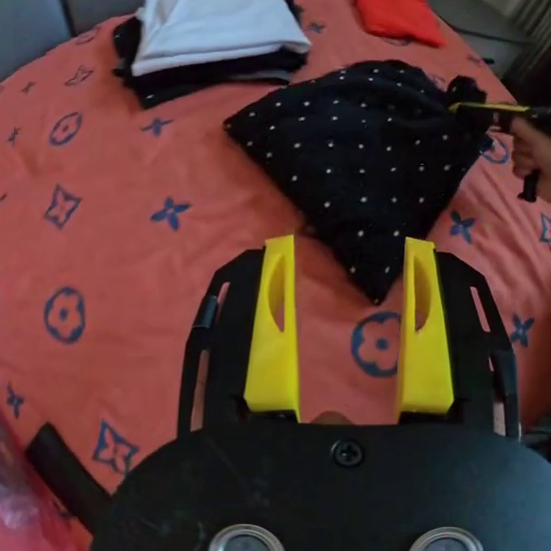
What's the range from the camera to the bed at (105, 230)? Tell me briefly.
30.9 centimeters from the camera.
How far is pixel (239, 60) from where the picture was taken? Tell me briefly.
I'd estimate 33.0 centimeters.
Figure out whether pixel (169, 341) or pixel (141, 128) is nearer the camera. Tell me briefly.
Going with pixel (169, 341).
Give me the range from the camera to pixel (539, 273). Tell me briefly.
It's about 26.8 centimeters away.
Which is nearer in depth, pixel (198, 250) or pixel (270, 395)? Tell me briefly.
Pixel (270, 395) is closest.
